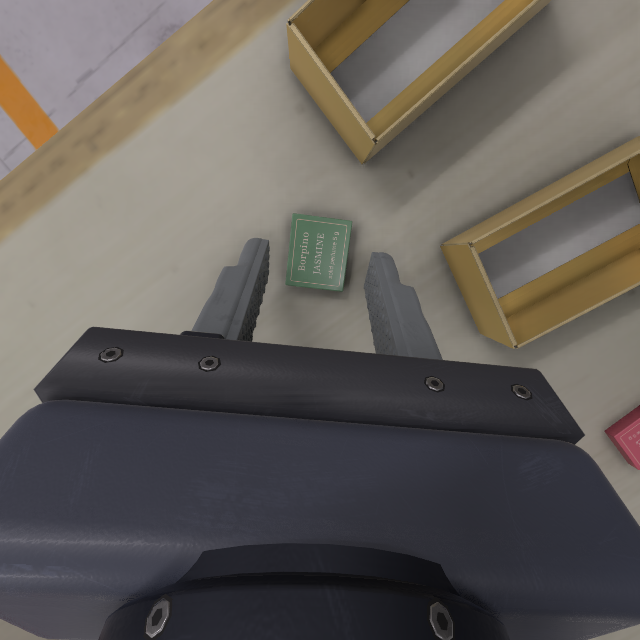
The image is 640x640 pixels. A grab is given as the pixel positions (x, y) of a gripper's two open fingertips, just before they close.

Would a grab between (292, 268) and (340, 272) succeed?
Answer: No

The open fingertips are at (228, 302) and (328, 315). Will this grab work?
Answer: No

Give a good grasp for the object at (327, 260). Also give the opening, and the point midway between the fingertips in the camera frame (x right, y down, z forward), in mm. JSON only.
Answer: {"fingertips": [[268, 250], [367, 257]], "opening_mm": 55, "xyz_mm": [-1, -36, 181]}

